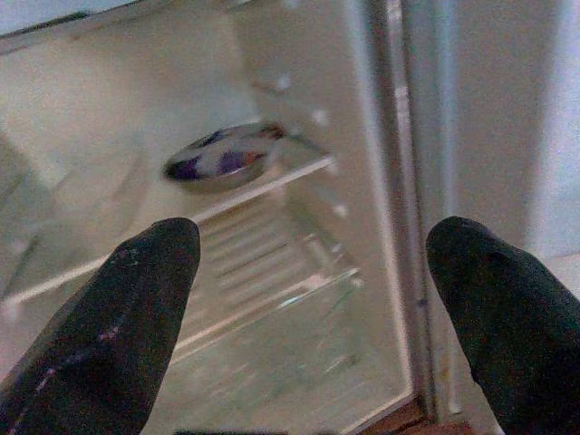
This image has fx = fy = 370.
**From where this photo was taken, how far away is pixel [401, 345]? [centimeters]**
51.3 cm

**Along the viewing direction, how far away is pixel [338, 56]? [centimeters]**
31.2 cm

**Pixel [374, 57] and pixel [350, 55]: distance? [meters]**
0.022 m

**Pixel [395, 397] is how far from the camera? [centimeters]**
59.8 cm

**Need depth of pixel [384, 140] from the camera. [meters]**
0.325 m

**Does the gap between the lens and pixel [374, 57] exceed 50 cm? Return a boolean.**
false

